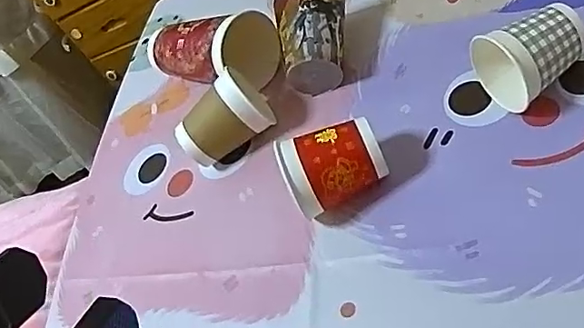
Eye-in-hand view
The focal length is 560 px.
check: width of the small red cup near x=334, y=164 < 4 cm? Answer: No
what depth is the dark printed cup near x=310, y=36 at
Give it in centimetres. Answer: 68.7
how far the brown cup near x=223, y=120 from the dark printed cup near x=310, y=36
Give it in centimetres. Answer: 15.0
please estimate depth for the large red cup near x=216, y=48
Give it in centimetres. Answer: 71.9
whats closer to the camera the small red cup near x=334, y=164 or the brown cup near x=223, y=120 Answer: small red cup
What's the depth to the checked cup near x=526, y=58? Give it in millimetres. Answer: 533
